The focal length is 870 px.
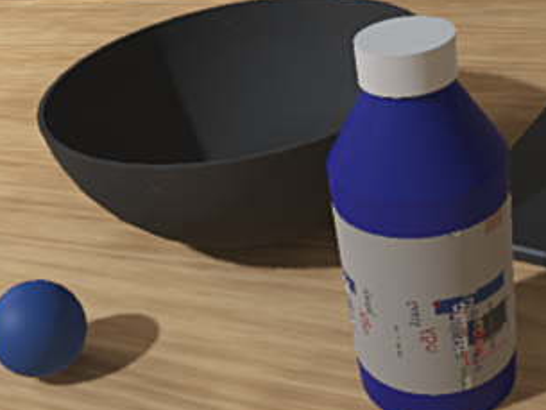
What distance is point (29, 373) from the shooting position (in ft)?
1.134

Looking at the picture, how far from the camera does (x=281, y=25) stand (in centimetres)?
49.7

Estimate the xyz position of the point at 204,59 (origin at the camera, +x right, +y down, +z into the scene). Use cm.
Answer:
(-3.9, -8.4, 50.2)

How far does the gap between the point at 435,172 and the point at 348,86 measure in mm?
233

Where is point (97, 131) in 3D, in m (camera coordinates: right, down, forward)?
(-0.093, -0.039, 0.459)

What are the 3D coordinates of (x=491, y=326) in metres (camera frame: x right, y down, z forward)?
(0.072, 0.040, 0.287)

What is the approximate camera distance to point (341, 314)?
36.3cm

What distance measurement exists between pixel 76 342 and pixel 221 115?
0.192 metres

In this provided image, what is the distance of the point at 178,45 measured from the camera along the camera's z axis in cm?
49.7

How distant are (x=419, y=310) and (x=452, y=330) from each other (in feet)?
0.044

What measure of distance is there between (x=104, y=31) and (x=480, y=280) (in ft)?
1.724

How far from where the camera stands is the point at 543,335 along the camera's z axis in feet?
1.090

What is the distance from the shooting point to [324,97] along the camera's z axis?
1.604 feet

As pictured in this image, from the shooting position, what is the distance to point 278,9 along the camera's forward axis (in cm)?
49.4

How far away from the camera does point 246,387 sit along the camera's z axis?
33.6cm

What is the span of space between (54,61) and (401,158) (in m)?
0.488

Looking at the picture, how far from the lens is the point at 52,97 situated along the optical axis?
0.430 m
